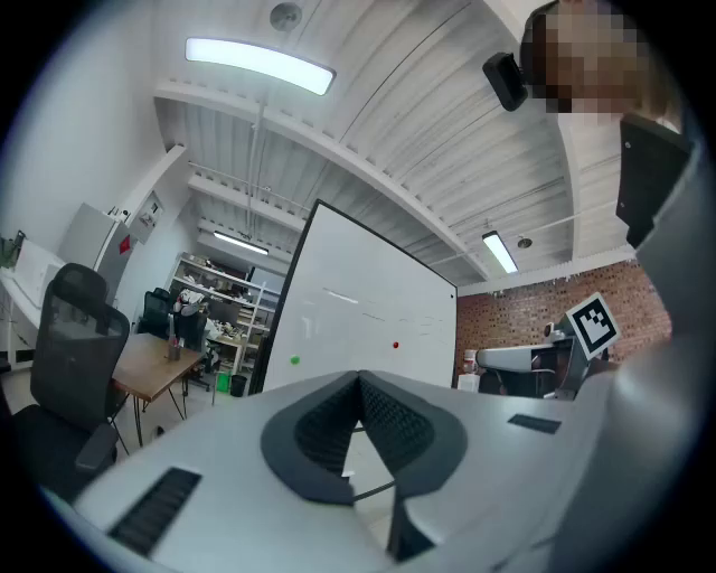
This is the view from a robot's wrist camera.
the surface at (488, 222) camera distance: 2.27 meters
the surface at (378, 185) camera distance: 1.84 meters
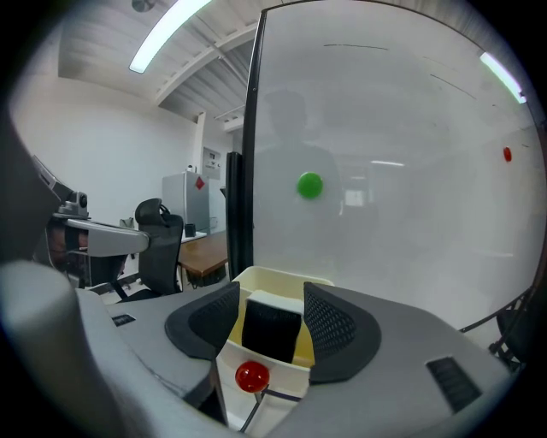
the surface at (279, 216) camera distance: 0.18 meters
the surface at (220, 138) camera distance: 2.77 meters
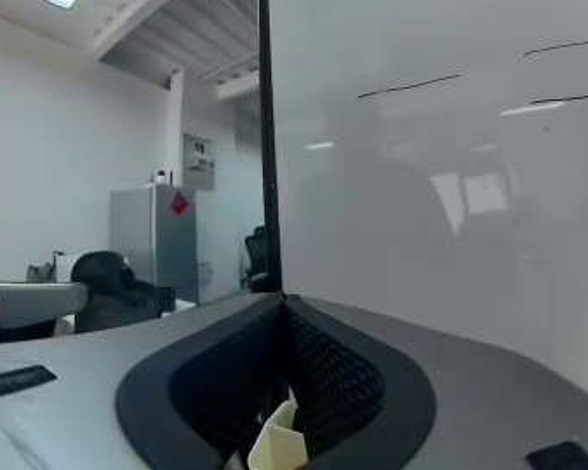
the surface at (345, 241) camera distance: 0.32 meters
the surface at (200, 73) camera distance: 2.89 meters
